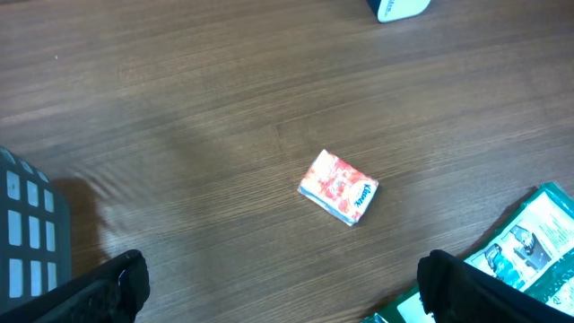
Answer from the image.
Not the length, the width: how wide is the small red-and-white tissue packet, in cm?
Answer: Maybe 7.3 cm.
